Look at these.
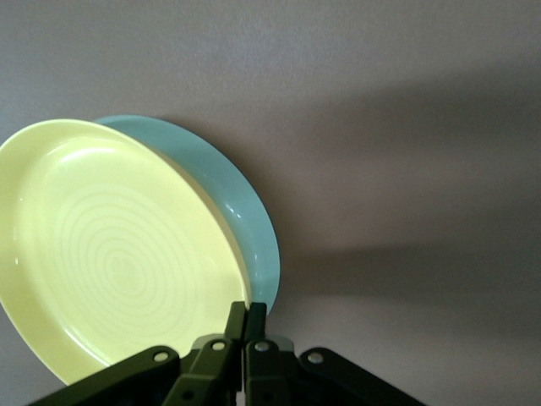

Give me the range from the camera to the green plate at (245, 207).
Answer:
19.1 cm.
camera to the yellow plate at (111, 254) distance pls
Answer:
21.3 cm.
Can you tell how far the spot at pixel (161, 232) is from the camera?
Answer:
19.4 cm.
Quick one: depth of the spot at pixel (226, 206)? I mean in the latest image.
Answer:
18.8 cm.
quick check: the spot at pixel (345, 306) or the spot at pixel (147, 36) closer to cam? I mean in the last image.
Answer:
The spot at pixel (147, 36).
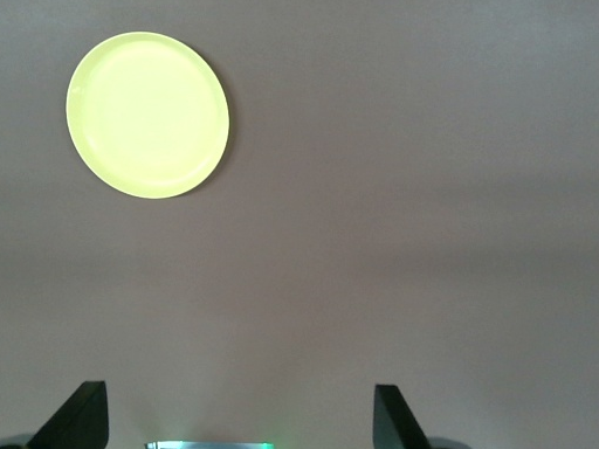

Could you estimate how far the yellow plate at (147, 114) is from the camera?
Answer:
52.0 cm.
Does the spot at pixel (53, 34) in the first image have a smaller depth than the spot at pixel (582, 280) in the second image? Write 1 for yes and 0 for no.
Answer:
1
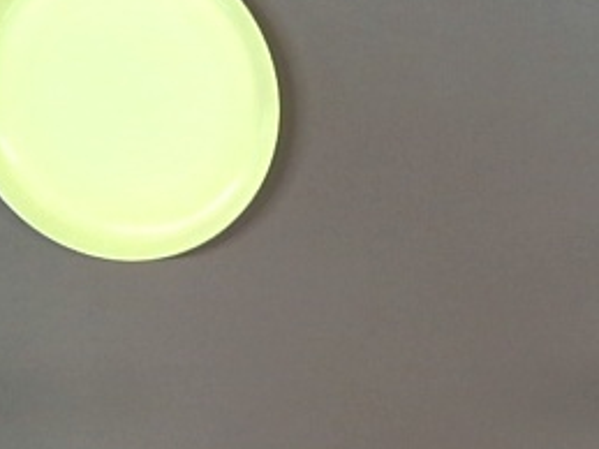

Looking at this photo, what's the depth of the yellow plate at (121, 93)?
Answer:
54.9 cm.
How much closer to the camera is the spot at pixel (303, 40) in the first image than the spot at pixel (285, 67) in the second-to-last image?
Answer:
35.3 cm.
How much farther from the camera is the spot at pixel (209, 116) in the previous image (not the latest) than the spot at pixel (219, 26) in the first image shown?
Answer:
35.7 cm.
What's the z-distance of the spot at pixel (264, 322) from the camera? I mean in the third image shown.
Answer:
57.6 cm.
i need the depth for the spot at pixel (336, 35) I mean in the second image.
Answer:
50.3 cm.
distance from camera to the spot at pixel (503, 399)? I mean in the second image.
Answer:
66.7 cm.
